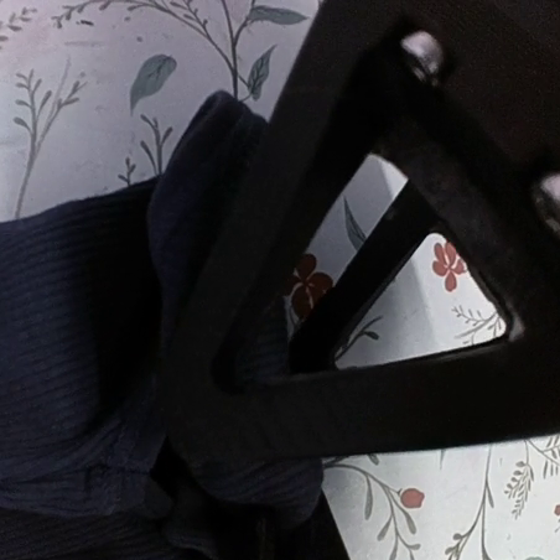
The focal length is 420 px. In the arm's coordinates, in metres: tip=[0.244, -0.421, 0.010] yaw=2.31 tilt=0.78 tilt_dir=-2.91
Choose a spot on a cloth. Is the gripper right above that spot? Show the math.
Cloth: pixel (43, 482)
Where the gripper would land: (264, 492)
Error right in the image ~ -0.056 m
Error up in the image ~ 0.009 m
Image right, in the arm's axes = (cos(yaw), sin(yaw)) = (cos(2.31), sin(2.31)) = (-0.674, 0.739)
Image up, in the arm's axes = (-sin(yaw), cos(yaw)) = (-0.739, -0.674)
Move = error right * image right + error up * image up = -0.056 * (-0.674, 0.739) + 0.009 * (-0.739, -0.674) = (0.031, -0.047) m
New position = tip + move = (0.244, -0.421) + (0.031, -0.047) = (0.275, -0.468) m
Length of the move = sqrt(0.031**2 + (-0.047)**2) = 0.056 m
Lined up (within 0.02 m)? 0.056 >= 0.02, so no
